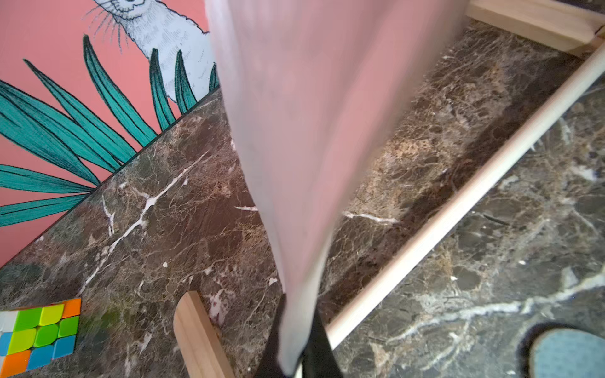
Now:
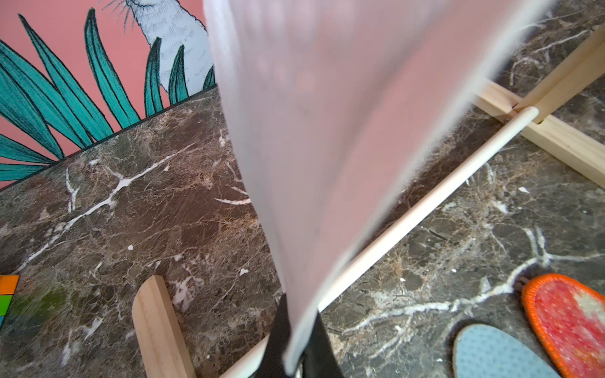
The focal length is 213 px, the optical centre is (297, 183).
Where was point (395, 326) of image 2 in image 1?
[450, 333]
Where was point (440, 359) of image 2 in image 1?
[512, 372]
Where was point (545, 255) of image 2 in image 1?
out of view
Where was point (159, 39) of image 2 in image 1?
[155, 50]
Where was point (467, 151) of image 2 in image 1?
[529, 106]
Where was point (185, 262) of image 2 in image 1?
[215, 275]
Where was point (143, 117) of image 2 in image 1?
[159, 132]
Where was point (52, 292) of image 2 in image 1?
[108, 311]
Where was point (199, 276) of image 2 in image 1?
[230, 288]
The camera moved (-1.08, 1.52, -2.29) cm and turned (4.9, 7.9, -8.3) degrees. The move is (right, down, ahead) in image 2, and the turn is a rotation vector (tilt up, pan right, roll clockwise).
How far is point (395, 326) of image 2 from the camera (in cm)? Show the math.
Match in image 1: (450, 333)
Lens distortion: small, but non-square pixels can throw off triangulation
Estimated depth ~ 18.0 cm
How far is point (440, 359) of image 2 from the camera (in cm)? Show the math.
Match in image 1: (512, 372)
Lens distortion: small, but non-square pixels can throw off triangulation
Estimated depth ~ 16.8 cm
